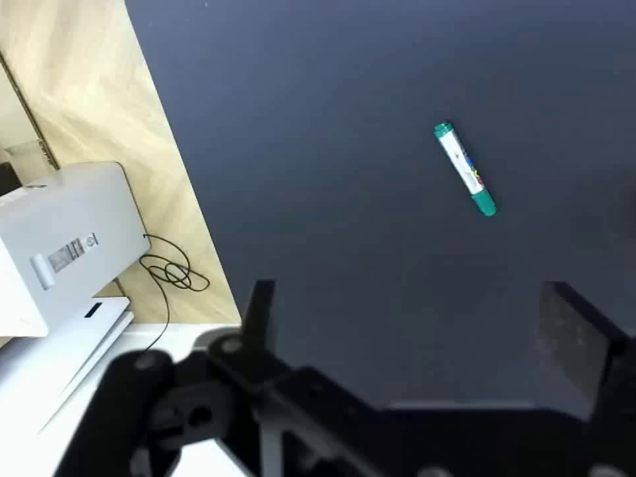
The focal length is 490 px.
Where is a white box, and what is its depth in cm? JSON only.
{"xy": [35, 249], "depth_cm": 137.6}
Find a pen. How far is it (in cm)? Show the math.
Location: (444, 131)
Edge pixels: (440, 123), (490, 216)
Size in the image = √((490 − 440)² + (216 − 123)²) = 106 px
Actual size ≈ 12.1 cm
Distance from the camera = focal length × actual size ÷ size in the image = 490 × 12.1 ÷ 106 = 55.9 cm
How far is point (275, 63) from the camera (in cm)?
55.0
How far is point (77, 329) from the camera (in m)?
1.891
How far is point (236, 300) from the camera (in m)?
0.734
